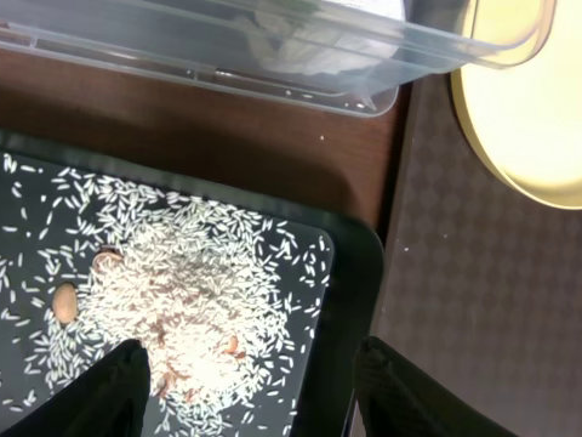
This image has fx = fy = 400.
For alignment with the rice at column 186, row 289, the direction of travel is left.
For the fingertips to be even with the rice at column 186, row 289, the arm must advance 11 centimetres.
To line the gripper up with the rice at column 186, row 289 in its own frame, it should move 3 centimetres to the left and 6 centimetres down.
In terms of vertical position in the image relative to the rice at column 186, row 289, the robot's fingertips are further down.
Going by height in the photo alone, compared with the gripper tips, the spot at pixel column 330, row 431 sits lower.
